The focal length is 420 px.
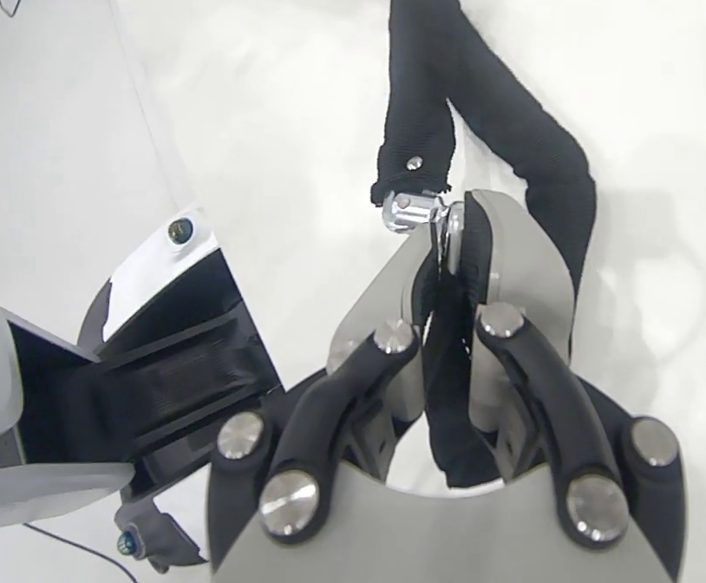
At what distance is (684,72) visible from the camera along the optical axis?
160 millimetres

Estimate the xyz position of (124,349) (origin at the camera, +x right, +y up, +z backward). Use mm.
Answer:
(-435, -110, -909)

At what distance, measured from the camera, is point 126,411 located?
31.47 inches

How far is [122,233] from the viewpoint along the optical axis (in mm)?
1607

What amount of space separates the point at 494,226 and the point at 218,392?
31.21 inches

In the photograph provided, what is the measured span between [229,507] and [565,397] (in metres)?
0.06

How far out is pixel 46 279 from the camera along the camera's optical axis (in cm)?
188.4

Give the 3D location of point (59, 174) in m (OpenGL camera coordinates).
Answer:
(-1.216, 0.485, -1.866)

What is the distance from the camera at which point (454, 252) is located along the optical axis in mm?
113

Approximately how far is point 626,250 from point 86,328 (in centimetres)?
106.6

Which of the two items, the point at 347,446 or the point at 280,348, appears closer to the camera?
the point at 347,446

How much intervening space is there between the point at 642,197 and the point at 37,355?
795mm

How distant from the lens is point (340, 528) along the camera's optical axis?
64 mm

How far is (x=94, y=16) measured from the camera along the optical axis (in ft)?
5.92

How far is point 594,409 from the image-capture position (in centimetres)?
7.5

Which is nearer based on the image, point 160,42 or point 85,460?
point 160,42

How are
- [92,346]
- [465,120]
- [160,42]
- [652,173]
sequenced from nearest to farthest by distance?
[652,173], [465,120], [160,42], [92,346]

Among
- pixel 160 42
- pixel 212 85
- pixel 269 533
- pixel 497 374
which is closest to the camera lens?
pixel 269 533

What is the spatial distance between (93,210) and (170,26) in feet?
5.16

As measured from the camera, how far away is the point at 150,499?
0.85m

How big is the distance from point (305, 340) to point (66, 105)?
2.16 metres

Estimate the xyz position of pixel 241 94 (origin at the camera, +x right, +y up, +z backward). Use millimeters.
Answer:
(-85, 151, -320)

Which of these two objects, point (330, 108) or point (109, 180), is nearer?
point (330, 108)
